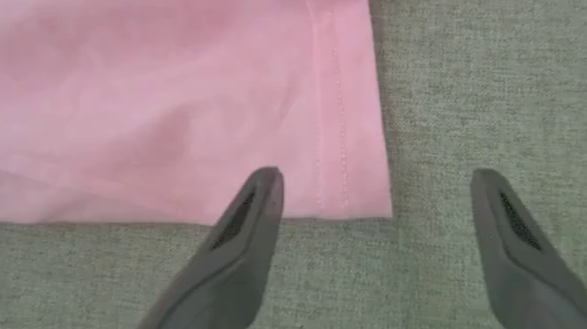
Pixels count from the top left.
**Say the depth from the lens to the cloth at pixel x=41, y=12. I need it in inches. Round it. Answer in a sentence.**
The cloth at pixel x=41, y=12 lies at roughly 6 in from the camera.

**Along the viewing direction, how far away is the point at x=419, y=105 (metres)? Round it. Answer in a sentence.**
From where the picture was taken, the point at x=419, y=105 is about 0.15 m away.

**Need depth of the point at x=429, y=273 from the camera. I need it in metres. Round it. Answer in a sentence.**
The point at x=429, y=273 is at a depth of 0.14 m.

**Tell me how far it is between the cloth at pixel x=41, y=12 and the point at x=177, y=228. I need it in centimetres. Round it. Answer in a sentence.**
A straight line from the cloth at pixel x=41, y=12 to the point at x=177, y=228 would be 7 cm long.

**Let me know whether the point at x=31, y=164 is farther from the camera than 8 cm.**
yes

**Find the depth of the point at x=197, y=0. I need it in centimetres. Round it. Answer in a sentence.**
In this image, the depth of the point at x=197, y=0 is roughly 14 cm.

